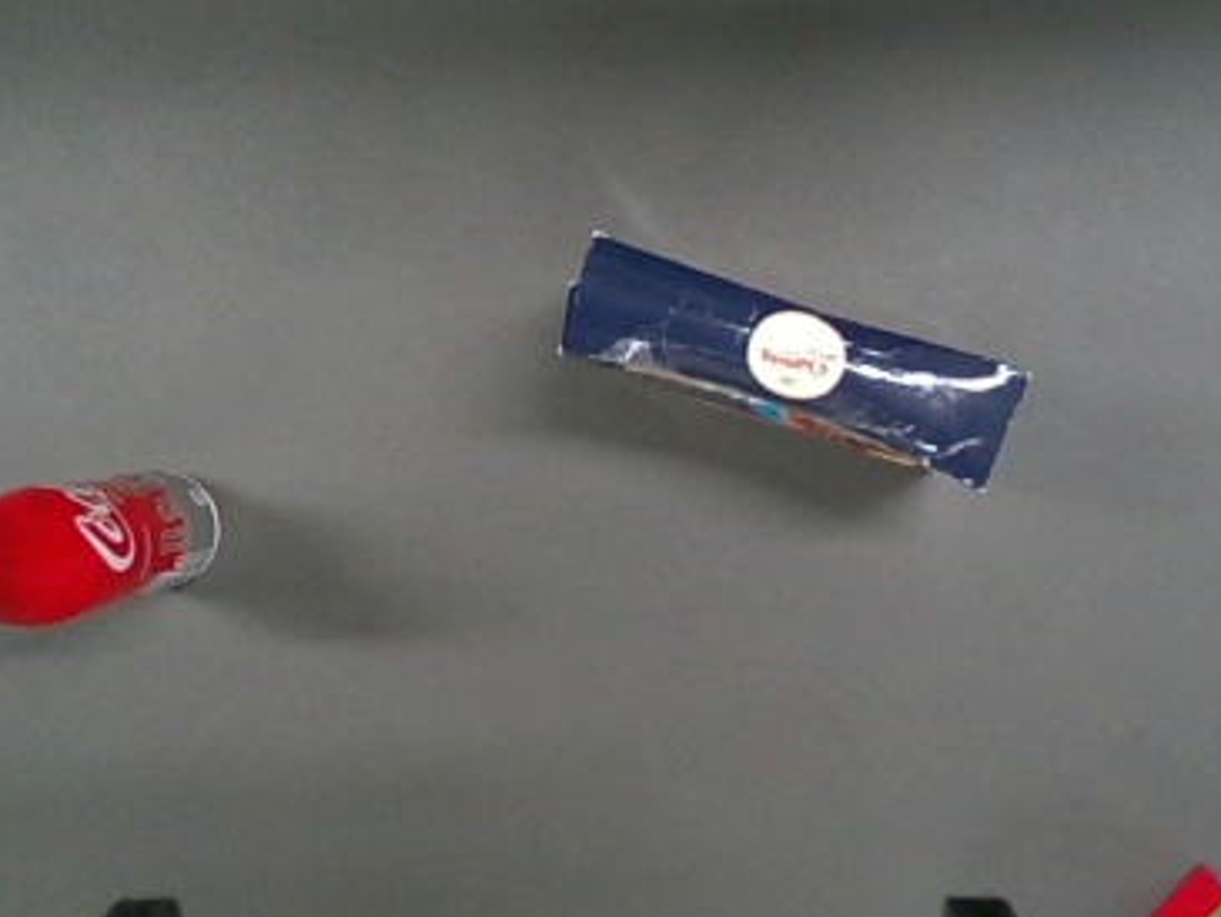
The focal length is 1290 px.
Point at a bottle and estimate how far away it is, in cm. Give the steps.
Position in the image: (38, 553)
Endpoints: (30, 487), (47, 623)
Size in the image = sqrt((47 - 30)^2 + (623 - 487)^2) = 137 px
True size ≈ 5.0 cm
Depth = focal length * true size / size in the image = 1290 * 5.0 / 137 = 47.1 cm
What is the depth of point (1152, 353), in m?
0.548
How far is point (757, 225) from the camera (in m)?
0.556
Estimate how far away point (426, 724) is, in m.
0.578
